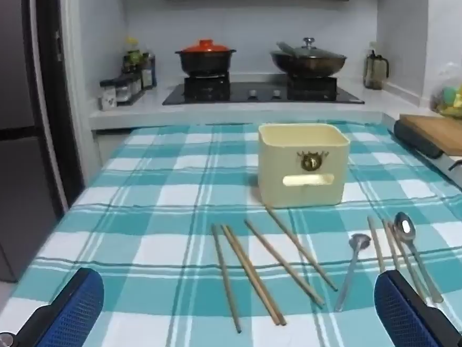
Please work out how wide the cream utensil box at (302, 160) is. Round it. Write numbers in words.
sixteen centimetres
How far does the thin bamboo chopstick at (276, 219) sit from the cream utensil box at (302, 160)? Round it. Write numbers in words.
eleven centimetres
